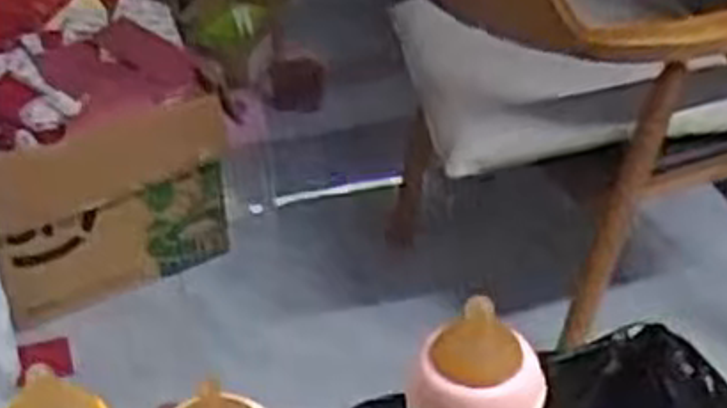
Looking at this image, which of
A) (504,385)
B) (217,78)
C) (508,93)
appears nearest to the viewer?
(504,385)

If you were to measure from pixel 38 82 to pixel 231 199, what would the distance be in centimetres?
43.2

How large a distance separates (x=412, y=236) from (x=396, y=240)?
1.16 inches

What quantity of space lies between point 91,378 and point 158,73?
525 mm

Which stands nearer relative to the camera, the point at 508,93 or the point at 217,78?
the point at 508,93

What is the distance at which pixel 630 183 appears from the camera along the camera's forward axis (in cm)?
159.0

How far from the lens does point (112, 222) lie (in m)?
1.896

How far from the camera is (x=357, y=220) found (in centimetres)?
215.9

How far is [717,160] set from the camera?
64.54 inches

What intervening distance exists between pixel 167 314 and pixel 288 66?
58.7 centimetres

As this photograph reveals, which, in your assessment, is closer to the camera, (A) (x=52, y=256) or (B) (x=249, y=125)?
(A) (x=52, y=256)

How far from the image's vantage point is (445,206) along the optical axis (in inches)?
85.17

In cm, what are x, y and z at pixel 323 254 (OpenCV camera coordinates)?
(-7.1, 8.9, 217.5)

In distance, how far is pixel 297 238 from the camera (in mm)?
2155

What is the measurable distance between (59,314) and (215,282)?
10.49 inches

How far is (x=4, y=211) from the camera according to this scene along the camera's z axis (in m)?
1.757

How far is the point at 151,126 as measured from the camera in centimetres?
202.3

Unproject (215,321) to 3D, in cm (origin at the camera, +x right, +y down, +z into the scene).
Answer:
(-24.1, 19.1, 198.9)

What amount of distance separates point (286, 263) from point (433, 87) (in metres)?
0.687

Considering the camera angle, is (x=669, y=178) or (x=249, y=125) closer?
(x=669, y=178)

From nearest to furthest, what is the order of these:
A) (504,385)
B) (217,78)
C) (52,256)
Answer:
(504,385) → (52,256) → (217,78)

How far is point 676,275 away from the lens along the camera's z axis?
81.43 inches

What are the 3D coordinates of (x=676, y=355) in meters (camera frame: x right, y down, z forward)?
(0.229, 0.112, 0.928)
